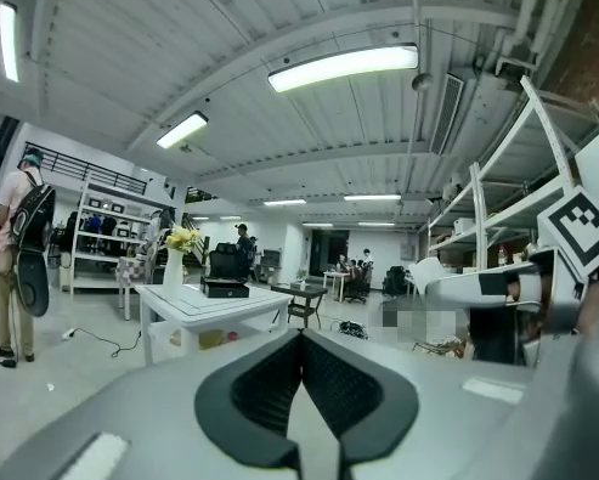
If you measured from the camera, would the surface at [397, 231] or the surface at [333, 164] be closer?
The surface at [333, 164] is closer to the camera.

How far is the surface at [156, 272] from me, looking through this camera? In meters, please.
Roughly 1.75 m from the viewpoint.

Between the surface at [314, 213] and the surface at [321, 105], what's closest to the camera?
That's the surface at [321, 105].

